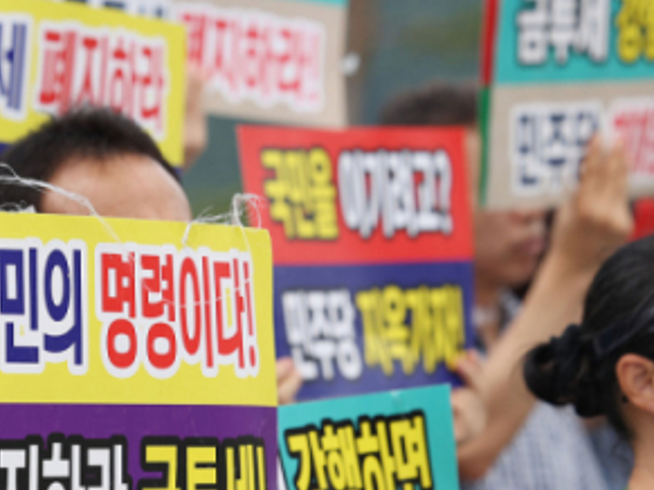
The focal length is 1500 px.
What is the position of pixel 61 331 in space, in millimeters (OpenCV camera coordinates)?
(-332, 108, 1873)

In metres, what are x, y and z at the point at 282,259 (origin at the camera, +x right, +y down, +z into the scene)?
(-0.09, 0.03, 3.03)

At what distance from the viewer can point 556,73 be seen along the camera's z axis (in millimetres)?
3906

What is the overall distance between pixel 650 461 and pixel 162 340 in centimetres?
102

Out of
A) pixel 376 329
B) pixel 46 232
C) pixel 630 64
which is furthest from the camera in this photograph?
pixel 630 64

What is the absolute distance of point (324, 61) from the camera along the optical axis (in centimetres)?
391

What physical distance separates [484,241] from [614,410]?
1237mm

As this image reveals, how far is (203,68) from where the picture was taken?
374 centimetres

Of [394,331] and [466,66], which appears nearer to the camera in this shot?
[394,331]

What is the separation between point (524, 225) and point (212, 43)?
92 cm

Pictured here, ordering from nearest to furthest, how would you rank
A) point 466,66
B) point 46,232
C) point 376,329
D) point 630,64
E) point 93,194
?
1. point 46,232
2. point 93,194
3. point 376,329
4. point 630,64
5. point 466,66

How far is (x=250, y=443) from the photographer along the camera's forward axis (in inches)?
78.8

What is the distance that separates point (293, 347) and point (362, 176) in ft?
1.43

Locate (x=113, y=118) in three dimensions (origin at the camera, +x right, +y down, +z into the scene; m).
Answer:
(-0.37, -0.22, 2.62)

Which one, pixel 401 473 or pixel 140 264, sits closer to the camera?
pixel 140 264

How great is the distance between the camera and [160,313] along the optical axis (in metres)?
1.95

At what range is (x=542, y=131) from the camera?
3811 mm

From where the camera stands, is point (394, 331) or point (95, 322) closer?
point (95, 322)

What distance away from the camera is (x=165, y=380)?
1933mm

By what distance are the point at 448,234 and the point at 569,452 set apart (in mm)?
575

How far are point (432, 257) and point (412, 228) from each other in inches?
3.0

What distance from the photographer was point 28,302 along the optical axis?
1851 mm

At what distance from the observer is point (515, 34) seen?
386 cm
